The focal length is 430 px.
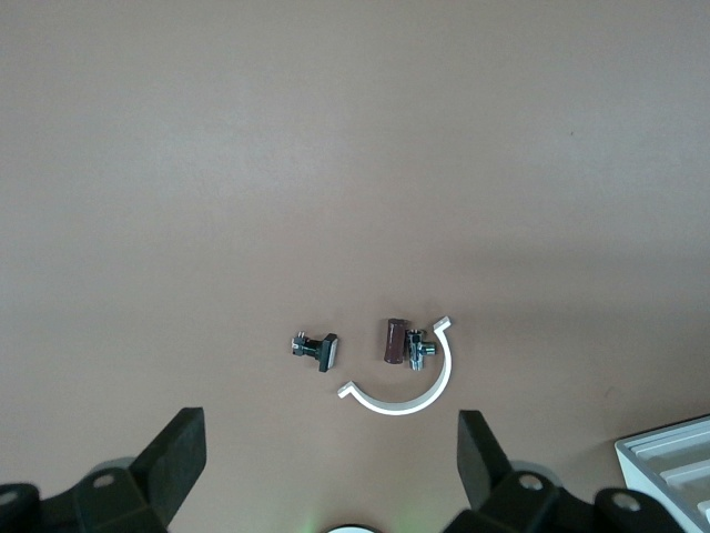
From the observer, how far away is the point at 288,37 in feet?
1.881

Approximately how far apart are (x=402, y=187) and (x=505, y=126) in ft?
0.526

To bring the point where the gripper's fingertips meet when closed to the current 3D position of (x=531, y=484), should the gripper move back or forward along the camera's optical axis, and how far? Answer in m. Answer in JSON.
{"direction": "back", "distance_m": 0.060}

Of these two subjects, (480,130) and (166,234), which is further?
(166,234)

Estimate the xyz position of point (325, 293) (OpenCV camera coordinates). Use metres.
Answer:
(-0.048, 0.033, 0.635)

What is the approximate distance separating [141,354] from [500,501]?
68.1 centimetres

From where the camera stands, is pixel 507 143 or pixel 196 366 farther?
pixel 196 366

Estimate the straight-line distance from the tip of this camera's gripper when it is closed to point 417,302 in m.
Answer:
0.476

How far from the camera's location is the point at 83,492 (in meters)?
0.102

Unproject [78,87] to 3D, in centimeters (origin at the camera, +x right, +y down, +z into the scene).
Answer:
(-39.4, -25.9, 59.9)

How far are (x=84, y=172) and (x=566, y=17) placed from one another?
696mm

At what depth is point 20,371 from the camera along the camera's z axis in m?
0.682

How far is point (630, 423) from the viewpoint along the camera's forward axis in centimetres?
64.9

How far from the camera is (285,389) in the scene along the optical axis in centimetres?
66.5

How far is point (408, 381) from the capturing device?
0.653 m

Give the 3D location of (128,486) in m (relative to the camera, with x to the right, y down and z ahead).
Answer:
(-0.058, 0.055, 0.108)

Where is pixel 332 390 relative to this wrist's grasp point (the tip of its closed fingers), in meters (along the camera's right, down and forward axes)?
(-0.030, 0.121, 0.497)

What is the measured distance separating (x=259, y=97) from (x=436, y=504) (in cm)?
67.5

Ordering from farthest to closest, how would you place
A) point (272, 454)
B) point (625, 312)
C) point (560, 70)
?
point (272, 454)
point (625, 312)
point (560, 70)

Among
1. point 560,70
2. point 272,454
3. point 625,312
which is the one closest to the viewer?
point 560,70

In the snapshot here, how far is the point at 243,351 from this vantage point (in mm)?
658

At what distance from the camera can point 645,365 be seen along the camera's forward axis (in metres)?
0.631

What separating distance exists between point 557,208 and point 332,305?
1.140ft

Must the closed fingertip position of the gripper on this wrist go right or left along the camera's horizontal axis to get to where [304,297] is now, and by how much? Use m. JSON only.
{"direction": "left", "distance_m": 0.069}

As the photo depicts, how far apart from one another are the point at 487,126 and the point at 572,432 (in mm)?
476

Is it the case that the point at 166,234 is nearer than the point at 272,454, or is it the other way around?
the point at 166,234

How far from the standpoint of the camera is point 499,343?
0.634 meters
